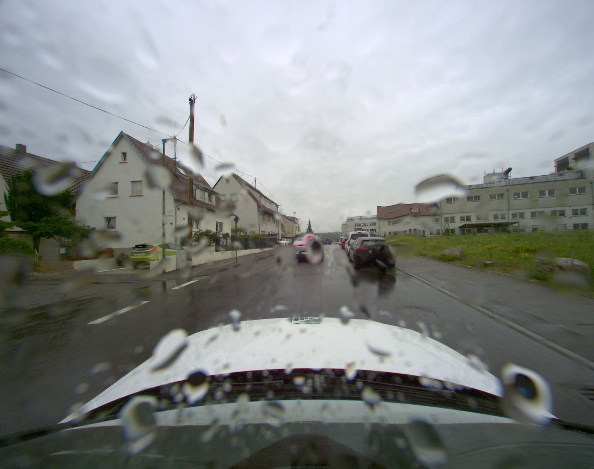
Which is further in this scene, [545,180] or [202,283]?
[545,180]

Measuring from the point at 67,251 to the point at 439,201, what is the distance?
71.7 metres

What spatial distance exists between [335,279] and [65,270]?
660 inches

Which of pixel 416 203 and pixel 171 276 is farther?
pixel 416 203

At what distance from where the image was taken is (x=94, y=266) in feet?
50.8

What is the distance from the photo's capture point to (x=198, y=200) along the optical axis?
2007 centimetres

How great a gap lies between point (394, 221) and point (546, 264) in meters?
59.9

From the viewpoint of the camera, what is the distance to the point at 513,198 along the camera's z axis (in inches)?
2093

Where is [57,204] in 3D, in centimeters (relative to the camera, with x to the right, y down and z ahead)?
(-1877, -218, 1712)

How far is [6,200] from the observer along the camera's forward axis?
1588 cm

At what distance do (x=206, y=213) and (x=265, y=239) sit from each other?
751 cm

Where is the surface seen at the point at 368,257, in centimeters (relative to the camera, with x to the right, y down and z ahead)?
(290, 104, 954)

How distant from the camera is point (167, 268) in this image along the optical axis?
10661 millimetres

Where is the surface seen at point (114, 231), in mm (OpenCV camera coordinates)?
(-14591, -105, 17364)

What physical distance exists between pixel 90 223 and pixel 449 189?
7185 cm

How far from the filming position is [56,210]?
55.6 feet

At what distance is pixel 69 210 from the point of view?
59.9ft

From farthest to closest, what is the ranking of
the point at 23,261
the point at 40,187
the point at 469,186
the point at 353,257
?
1. the point at 469,186
2. the point at 40,187
3. the point at 23,261
4. the point at 353,257

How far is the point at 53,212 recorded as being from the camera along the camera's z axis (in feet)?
55.0

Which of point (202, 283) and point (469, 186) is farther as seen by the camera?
point (469, 186)

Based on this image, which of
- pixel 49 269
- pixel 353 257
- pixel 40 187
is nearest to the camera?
pixel 353 257

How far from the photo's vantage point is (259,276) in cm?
888

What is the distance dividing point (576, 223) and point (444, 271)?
227 ft
